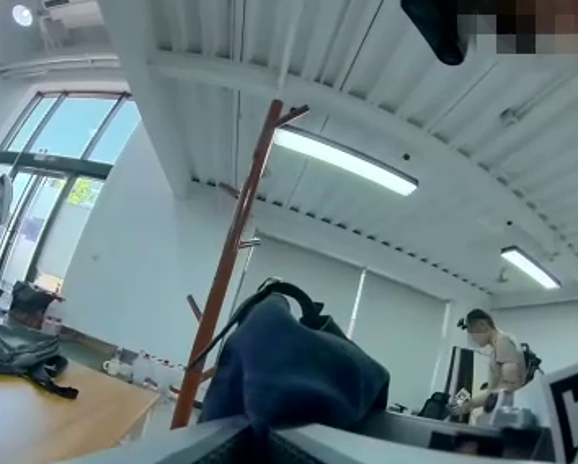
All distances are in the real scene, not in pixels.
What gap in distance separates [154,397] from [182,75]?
2.084m

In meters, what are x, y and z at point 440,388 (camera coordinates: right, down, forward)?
(2.583, 2.377, 3.249)

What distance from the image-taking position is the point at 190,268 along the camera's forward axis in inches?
119.26

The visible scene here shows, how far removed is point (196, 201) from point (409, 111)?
2.723m

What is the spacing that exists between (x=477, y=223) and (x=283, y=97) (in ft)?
7.891

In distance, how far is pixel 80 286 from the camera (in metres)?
2.593

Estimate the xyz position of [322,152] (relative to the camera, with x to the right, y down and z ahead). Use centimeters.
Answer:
(25.5, -60.0, 190.3)

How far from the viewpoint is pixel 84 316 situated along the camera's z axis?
246.5 centimetres

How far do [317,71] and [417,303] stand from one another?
137.89 inches

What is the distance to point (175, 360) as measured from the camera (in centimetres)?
256.3

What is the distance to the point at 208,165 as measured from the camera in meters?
3.005

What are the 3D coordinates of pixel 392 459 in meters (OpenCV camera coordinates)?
(0.039, 0.074, 0.059)

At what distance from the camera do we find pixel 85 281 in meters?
2.633

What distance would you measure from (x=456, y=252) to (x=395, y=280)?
962 millimetres

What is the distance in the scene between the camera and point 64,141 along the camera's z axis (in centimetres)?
369.9

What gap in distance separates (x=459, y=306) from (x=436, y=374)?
1224 mm

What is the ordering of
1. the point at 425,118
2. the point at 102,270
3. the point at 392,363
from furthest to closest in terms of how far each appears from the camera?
1. the point at 392,363
2. the point at 102,270
3. the point at 425,118

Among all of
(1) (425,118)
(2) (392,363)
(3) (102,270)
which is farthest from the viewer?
(2) (392,363)

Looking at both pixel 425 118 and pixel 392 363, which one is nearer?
pixel 425 118

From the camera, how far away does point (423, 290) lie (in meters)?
3.687

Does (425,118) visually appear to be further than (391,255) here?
No

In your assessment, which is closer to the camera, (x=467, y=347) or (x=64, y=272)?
(x=64, y=272)

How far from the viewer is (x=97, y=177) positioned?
138.09 inches
